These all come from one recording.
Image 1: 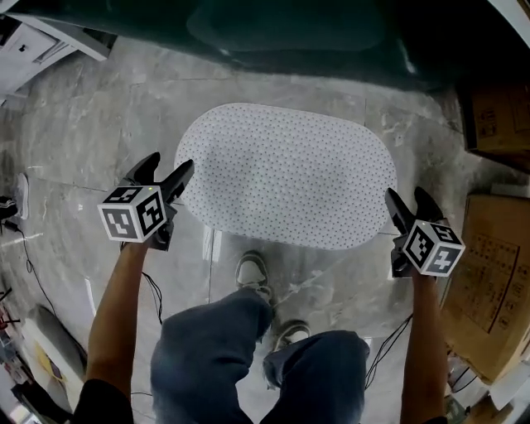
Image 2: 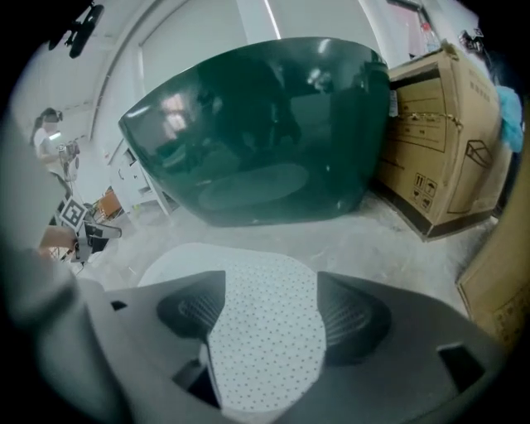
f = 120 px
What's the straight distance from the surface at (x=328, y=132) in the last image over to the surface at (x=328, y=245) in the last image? 31.3 centimeters.
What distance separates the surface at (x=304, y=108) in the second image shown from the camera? 22.8 centimeters.
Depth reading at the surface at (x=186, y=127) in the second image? 26.3 centimeters.
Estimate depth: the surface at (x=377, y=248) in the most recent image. 29.0 centimeters.
